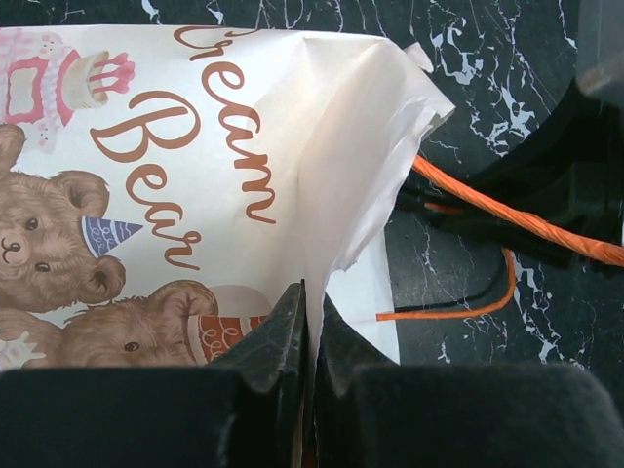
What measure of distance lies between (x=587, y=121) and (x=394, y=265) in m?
0.142

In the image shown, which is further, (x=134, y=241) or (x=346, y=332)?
(x=134, y=241)

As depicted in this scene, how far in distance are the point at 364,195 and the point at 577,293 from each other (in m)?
0.266

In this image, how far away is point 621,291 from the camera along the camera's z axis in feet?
1.041

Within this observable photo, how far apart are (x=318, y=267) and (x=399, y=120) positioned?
51mm

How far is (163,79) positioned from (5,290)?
0.116 meters

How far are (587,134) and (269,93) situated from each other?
0.448 ft

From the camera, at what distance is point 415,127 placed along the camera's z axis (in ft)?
0.406

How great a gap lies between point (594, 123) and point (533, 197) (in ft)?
0.144

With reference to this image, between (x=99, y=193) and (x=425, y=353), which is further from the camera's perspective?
(x=425, y=353)

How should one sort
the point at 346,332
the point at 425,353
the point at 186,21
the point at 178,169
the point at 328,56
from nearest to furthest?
the point at 346,332 < the point at 328,56 < the point at 178,169 < the point at 186,21 < the point at 425,353

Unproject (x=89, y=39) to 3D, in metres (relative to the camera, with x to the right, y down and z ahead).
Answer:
(-0.103, -0.090, 0.195)

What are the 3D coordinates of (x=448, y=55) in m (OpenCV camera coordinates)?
(0.093, -0.123, 0.289)

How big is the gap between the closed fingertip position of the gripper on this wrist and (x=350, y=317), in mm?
137

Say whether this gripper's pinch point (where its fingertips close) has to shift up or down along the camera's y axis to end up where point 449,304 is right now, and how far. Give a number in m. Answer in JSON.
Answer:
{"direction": "down", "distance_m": 0.029}

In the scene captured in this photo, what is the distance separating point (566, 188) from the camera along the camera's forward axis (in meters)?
0.173

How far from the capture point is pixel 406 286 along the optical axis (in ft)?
0.937

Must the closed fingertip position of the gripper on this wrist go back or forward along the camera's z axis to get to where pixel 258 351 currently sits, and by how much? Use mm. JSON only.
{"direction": "back", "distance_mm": 65}

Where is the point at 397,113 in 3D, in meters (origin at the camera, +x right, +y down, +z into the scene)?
(0.026, -0.036, 0.128)

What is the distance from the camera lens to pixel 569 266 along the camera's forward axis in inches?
9.39

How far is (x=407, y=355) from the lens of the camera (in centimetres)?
28.7

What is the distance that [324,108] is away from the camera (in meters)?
0.154

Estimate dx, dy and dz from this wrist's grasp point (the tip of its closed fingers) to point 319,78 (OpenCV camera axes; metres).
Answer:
(0.004, -0.077, 0.004)

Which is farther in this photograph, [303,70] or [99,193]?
[99,193]

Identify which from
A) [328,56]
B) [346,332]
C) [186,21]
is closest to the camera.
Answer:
[346,332]

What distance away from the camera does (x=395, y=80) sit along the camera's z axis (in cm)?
13.3

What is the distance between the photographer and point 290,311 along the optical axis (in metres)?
0.110
